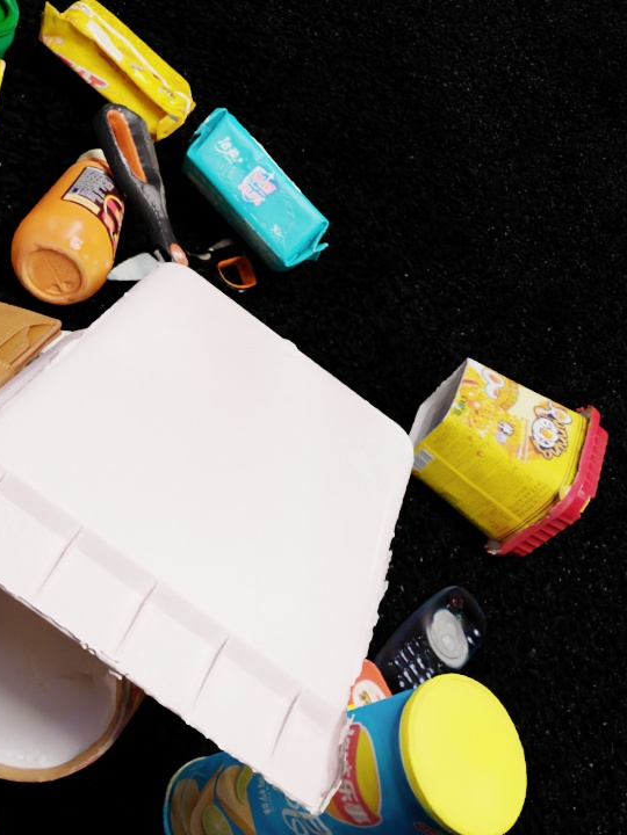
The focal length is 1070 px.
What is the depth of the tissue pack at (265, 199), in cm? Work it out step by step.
Opposite edges: (196, 130), (314, 259)
Real span ≈ 13.4 cm
Apparent span = √((314 - 196)² + (259 - 130)²) = 175 px
Depth = focal length · real span / apparent span = 1070 · 13.4 / 175 = 81.9 cm
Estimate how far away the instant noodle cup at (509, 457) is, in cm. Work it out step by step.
Opposite edges: (442, 382), (578, 518)
Real span ≈ 15.2 cm
Apparent span = √((578 - 442)² + (518 - 382)²) = 192 px
Depth = focal length · real span / apparent span = 1070 · 15.2 / 192 = 84.7 cm
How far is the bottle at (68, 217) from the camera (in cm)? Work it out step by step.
Opposite edges: (118, 189), (28, 291)
Real span ≈ 9.4 cm
Apparent span = √((118 - 28)² + (291 - 189)²) = 136 px
Depth = focal length · real span / apparent span = 1070 · 9.4 / 136 = 74.0 cm
